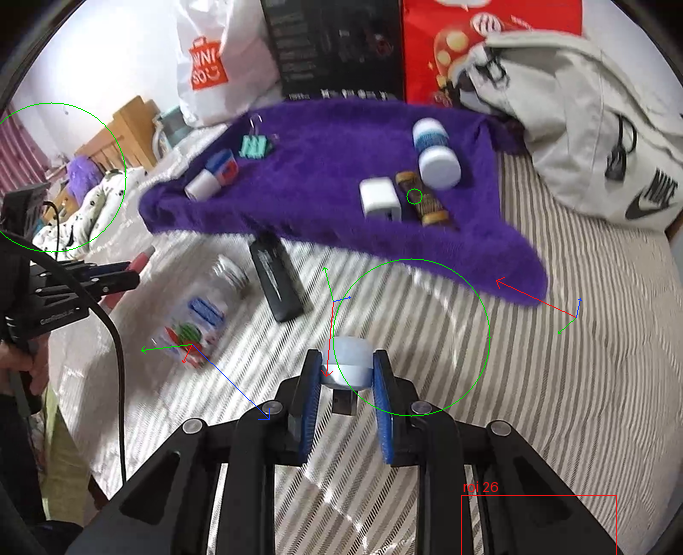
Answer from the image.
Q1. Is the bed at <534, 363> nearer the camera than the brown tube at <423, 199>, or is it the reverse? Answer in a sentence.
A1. The bed is closest.

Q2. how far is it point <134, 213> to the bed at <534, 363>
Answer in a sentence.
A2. That's roughly 513 mm.

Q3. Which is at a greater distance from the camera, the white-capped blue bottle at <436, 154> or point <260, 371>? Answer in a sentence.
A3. I'd go with the white-capped blue bottle at <436, 154>.

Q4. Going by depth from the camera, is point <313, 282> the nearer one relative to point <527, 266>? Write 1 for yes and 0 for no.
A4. 0

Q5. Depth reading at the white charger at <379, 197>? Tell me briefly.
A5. Approximately 177 mm.

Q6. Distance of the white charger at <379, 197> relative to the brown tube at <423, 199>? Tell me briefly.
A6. Looks like 42 mm.

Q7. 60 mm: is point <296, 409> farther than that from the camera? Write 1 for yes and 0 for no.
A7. 1

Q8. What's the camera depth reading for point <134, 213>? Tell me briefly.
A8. Maybe 298 mm.

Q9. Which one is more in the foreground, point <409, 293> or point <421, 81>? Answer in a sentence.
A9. Point <409, 293> sits closer.

